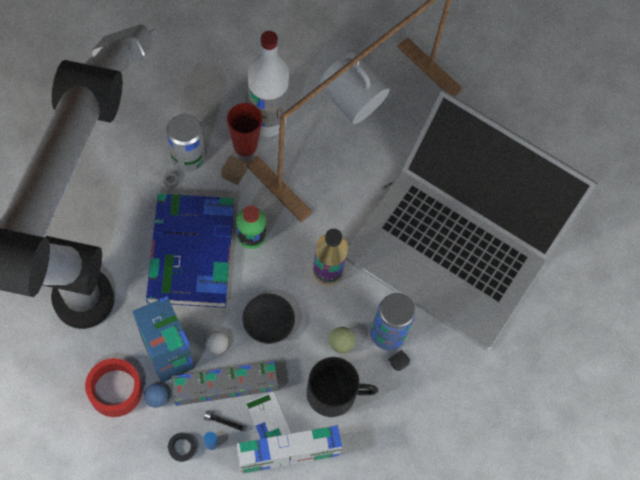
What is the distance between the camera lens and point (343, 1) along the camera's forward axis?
89.97 inches

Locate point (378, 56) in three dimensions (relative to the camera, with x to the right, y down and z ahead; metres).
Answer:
(0.121, -0.380, 2.239)

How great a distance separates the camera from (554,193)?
199.2 centimetres

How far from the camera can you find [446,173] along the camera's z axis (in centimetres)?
208.4

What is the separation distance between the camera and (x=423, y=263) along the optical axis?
6.757ft

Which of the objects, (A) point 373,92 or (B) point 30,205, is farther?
(A) point 373,92

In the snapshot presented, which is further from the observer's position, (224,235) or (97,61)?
(224,235)

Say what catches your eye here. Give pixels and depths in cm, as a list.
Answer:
- mug (335, 387): 196.8 cm
- ball (155, 395): 190.6 cm

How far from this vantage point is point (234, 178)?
2.089 metres

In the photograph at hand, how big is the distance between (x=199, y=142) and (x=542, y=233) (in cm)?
66.9

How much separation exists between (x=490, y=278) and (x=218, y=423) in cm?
57.8

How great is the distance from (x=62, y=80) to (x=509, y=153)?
0.812 metres

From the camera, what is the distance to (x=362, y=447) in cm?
193.4

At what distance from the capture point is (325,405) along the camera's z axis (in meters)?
1.878

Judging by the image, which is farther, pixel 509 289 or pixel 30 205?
pixel 509 289

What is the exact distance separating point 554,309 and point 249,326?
0.578m

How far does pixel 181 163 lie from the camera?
208.3cm

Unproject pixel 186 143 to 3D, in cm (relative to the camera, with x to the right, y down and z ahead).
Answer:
(-24.8, -17.9, 200.7)
